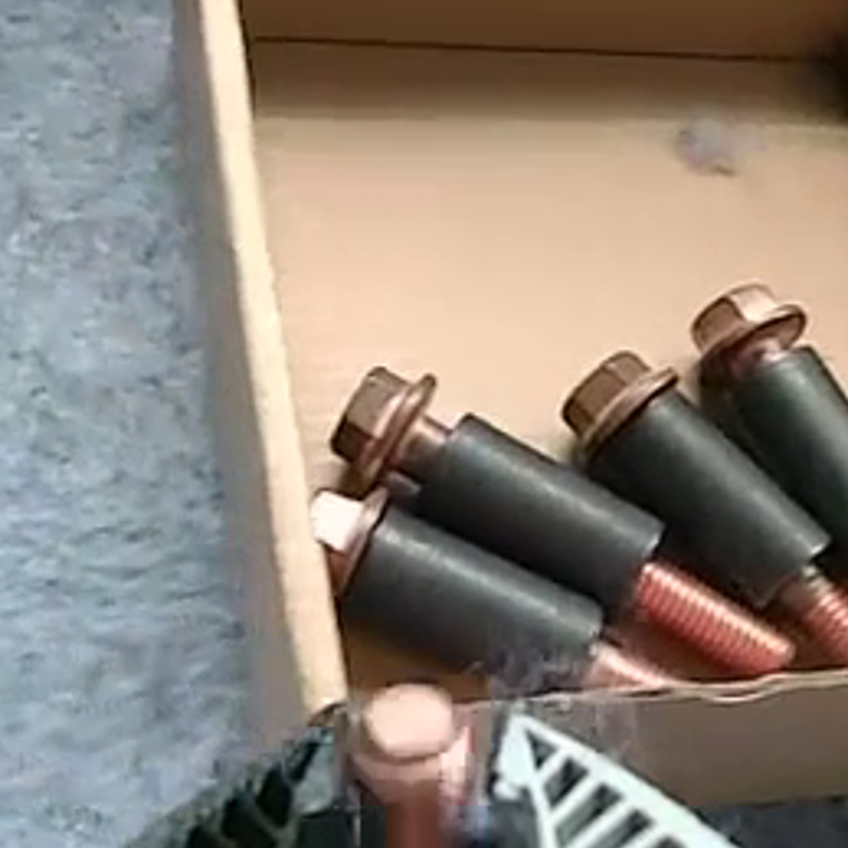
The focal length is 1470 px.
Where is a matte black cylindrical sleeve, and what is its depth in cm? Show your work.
Location: (492, 492)
Opposite edges: (432, 457), (640, 568)
Size in pixels = √((640 - 432)² + (568 - 457)²) = 236 px
True size ≈ 3.4 cm
Distance from the camera = focal length × true size / size in pixels = 1470 × 3.4 / 236 = 21.2 cm
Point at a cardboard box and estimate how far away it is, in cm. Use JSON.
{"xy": [538, 70], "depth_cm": 27.8}
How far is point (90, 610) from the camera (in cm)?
21.2
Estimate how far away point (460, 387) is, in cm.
23.9
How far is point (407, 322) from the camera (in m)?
0.243
